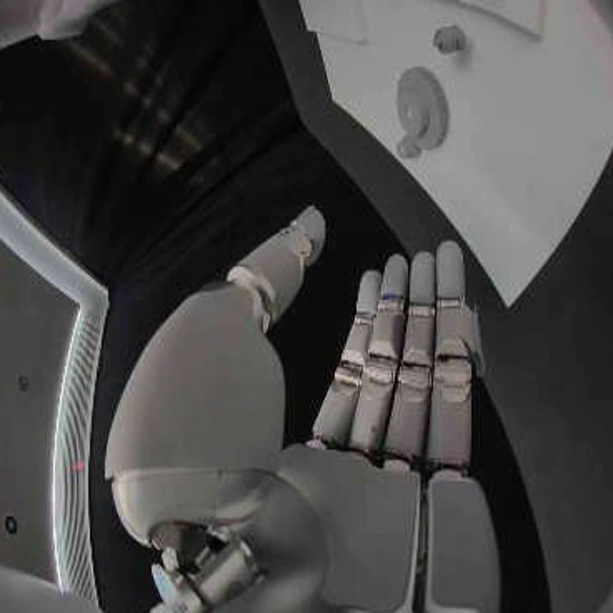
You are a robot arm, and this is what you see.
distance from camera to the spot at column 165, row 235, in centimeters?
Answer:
129.2cm
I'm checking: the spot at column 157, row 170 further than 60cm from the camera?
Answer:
yep
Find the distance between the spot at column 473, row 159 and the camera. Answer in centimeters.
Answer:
12.7cm
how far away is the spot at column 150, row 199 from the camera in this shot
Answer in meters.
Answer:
1.119m
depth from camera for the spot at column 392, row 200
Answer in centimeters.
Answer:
32.1cm
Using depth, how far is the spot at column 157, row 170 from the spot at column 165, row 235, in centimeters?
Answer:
37.5cm
